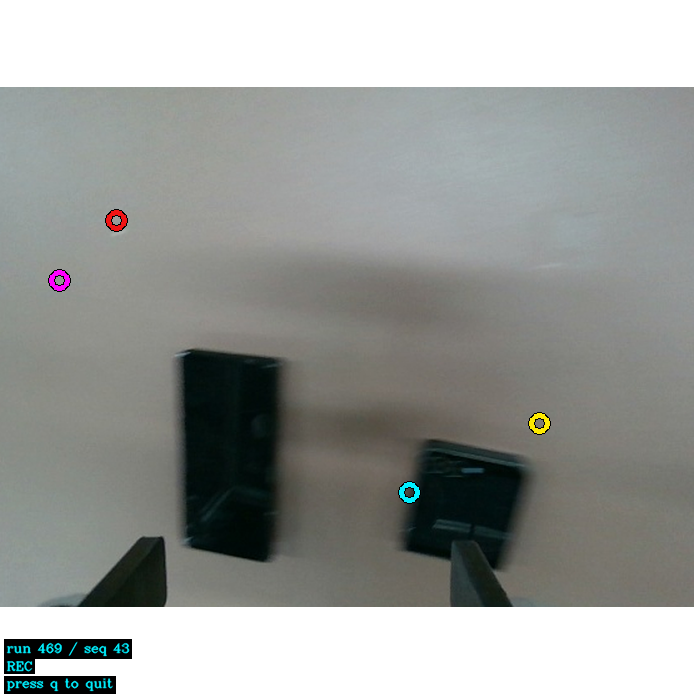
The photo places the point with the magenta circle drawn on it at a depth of 33.4 cm.
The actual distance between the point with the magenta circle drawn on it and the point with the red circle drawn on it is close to 6.4 cm.
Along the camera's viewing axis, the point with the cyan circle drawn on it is 33.7 cm out.
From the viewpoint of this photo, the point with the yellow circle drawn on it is 31.1 cm away.
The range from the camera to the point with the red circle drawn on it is 31.7 cm.
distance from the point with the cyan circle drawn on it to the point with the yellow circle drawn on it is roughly 10.0 cm
